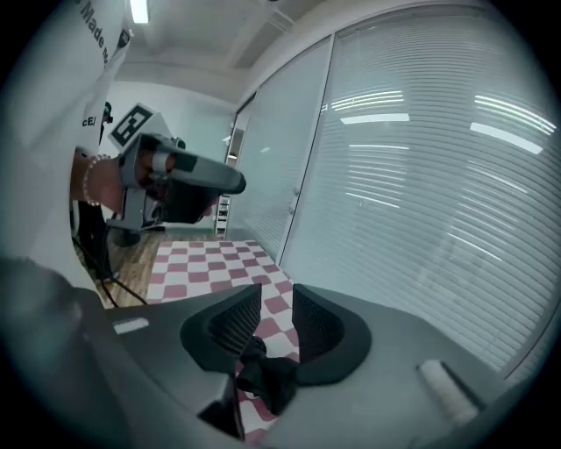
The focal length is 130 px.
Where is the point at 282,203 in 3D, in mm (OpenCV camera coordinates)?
(13, -113, 797)

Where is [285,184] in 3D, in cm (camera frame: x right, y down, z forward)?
(2.9, -23.0, 78.4)

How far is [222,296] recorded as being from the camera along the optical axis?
0.075 metres

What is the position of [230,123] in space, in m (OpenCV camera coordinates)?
(-0.964, -1.902, 2.099)

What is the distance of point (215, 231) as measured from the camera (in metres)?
2.702

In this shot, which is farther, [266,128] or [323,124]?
[266,128]

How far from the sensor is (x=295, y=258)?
0.679m

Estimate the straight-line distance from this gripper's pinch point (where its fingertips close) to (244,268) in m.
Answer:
0.586

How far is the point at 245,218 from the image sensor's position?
1224 mm

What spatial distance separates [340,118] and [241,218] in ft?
3.779

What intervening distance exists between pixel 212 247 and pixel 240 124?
2443 mm

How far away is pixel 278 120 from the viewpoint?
0.882 metres

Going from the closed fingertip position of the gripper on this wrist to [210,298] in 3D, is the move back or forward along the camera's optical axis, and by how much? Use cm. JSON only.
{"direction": "back", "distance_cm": 3.5}

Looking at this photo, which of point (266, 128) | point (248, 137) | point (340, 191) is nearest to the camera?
point (340, 191)

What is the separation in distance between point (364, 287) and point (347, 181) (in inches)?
15.92

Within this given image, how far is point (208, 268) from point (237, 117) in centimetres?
272.1

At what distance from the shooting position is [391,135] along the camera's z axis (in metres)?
0.337

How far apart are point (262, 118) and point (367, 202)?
1.268 meters

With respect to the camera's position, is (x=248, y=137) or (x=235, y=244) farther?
(x=248, y=137)

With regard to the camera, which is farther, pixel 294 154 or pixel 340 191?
pixel 294 154

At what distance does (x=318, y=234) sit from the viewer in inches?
22.90

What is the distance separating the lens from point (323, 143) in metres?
0.576

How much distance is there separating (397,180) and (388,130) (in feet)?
0.649

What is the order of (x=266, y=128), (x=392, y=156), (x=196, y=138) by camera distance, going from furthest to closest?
(x=196, y=138) > (x=266, y=128) > (x=392, y=156)

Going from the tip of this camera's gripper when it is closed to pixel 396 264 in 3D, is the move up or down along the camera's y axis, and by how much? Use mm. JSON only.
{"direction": "down", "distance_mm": 79}

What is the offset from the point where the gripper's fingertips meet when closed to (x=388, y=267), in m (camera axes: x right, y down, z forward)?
(0.358, 0.091, 0.241)

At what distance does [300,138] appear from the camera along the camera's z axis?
2.259ft
